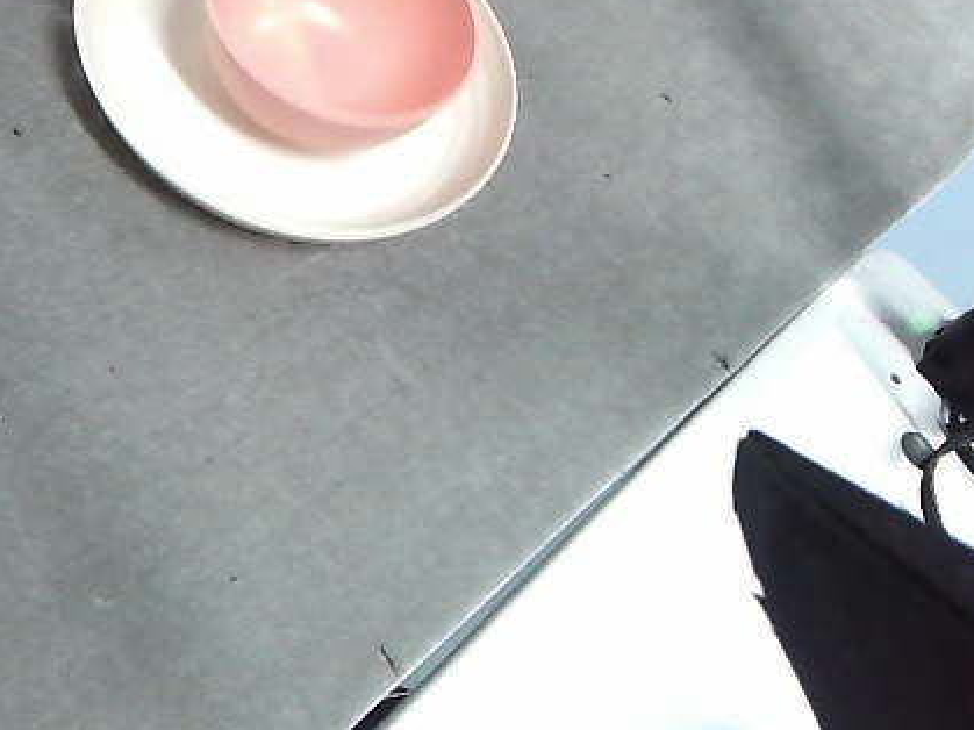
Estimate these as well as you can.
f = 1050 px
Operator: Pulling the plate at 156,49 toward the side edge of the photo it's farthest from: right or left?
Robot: right
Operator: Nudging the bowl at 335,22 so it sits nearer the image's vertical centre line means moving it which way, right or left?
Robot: right
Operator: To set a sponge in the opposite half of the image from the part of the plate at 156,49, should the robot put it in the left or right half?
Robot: right
